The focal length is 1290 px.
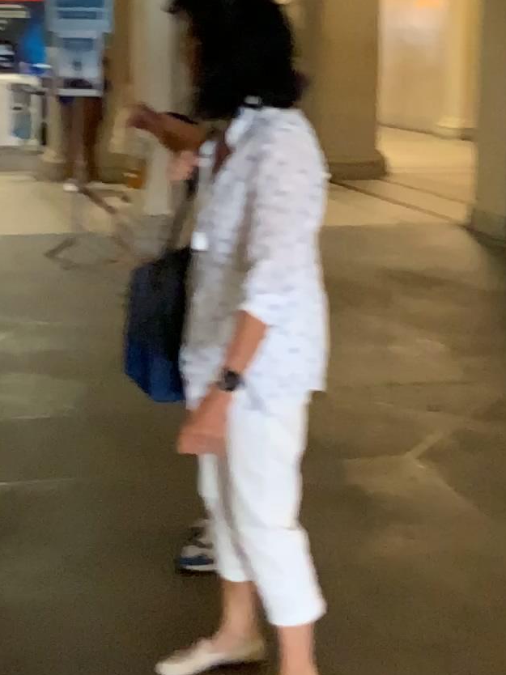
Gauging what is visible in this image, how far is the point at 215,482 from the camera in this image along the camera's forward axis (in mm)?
2956

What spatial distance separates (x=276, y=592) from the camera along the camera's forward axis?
9.60 feet

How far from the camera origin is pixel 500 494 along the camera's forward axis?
169 inches

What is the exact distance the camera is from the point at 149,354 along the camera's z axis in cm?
290

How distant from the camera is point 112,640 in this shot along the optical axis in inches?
127

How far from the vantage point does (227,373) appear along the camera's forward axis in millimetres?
2673

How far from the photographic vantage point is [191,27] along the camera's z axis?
255 centimetres

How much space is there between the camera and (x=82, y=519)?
402 cm

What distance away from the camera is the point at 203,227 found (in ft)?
8.93
